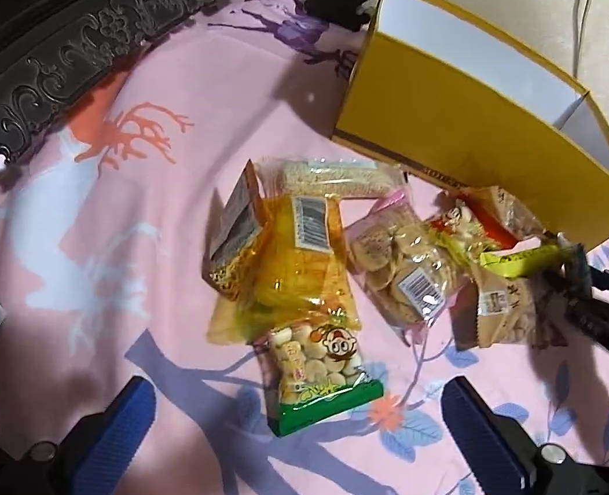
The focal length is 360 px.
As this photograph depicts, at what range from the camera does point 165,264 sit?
224 millimetres

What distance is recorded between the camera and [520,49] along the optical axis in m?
0.352

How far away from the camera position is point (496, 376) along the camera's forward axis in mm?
242

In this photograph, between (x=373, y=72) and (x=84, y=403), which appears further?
(x=373, y=72)

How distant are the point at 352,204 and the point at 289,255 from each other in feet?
0.353

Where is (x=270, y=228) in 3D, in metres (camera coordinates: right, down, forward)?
(-0.020, -0.011, 0.210)

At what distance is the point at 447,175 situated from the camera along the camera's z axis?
12.10 inches

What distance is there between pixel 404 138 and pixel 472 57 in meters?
0.238

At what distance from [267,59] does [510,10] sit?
39.1 centimetres

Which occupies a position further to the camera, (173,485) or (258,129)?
(258,129)

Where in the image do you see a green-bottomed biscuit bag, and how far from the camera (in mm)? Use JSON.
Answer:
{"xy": [316, 373], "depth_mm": 200}

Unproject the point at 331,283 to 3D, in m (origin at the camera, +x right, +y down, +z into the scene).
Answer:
(0.016, 0.021, 0.204)

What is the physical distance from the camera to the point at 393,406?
214 millimetres

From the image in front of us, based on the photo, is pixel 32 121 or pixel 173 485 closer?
pixel 173 485

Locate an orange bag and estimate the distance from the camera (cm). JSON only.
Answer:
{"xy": [297, 257], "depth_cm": 19.9}

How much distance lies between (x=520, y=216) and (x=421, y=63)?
0.163m

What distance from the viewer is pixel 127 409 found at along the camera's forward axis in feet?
0.279

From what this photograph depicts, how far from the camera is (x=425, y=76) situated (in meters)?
0.234

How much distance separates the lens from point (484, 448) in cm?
7.6

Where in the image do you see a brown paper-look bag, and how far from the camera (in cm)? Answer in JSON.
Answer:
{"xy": [505, 309], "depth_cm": 23.6}
